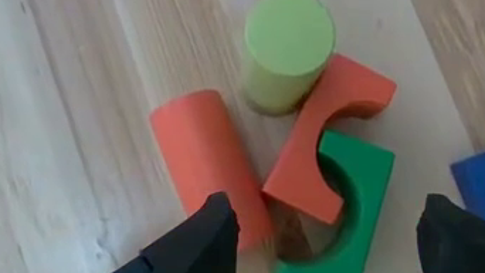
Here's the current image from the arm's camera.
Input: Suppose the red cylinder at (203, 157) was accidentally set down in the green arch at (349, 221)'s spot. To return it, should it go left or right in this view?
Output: Left.
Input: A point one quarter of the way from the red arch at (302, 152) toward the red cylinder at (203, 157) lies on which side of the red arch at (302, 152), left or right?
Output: Left.
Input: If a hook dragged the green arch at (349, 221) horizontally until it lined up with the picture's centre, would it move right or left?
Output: Left.
